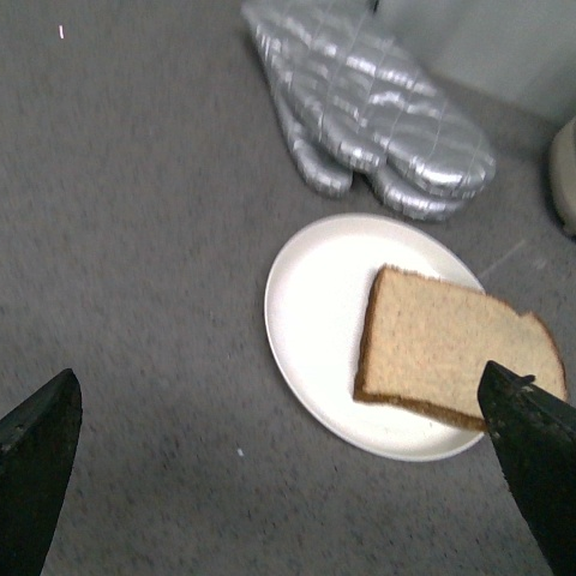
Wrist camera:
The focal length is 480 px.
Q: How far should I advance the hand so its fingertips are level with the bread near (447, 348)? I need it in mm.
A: That'd be 190 millimetres.
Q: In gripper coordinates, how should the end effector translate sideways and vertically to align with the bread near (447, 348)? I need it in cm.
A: Shift 14.1 centimetres right and 13.1 centimetres down.
